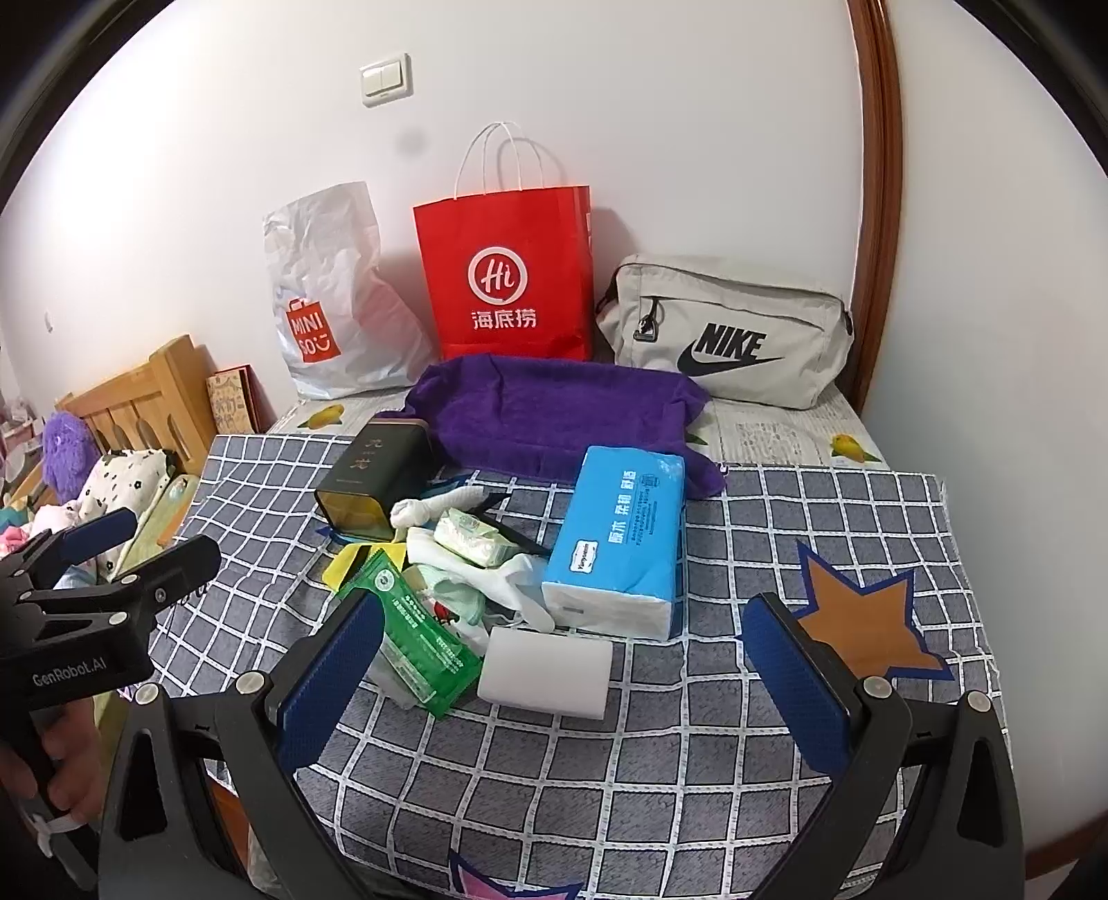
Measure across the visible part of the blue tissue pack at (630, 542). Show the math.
Actual span ≈ 8.5 cm
Endpoints: (558, 536), (677, 546)
Span in pixels = sqrt((677 - 558)^2 + (546 - 536)^2) = 119 px
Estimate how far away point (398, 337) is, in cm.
57.9
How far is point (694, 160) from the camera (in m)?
0.504
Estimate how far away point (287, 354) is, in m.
0.565
